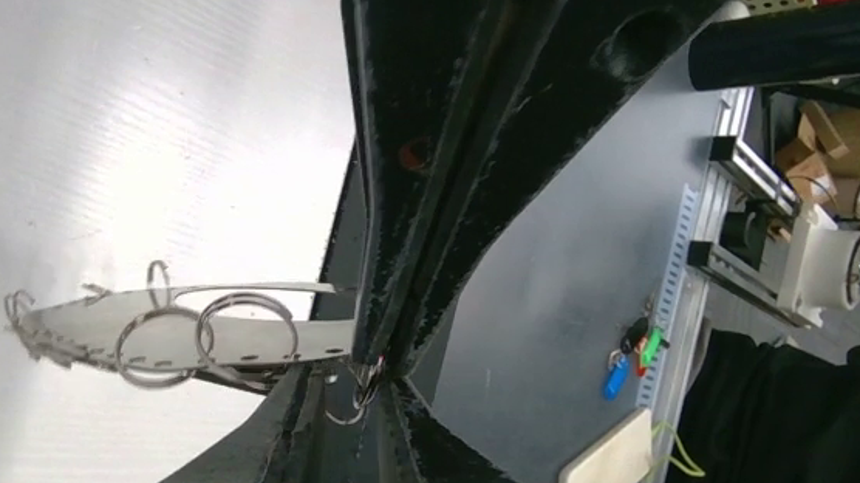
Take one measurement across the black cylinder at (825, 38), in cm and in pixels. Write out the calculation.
True span ≈ 6.7 cm
Edges: (820, 6), (831, 77)
Span in the image = √((831 - 820)² + (77 - 6)²) = 72 px
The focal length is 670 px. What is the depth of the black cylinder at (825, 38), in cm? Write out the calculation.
Depth = focal length × true span / span in the image = 670 × 6.7 / 72 = 62.3 cm
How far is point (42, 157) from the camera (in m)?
0.313
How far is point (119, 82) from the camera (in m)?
0.331
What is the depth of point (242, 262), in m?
0.389
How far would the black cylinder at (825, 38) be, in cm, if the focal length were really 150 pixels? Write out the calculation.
Depth = focal length × true span / span in the image = 150 × 6.7 / 72 = 14.0 cm
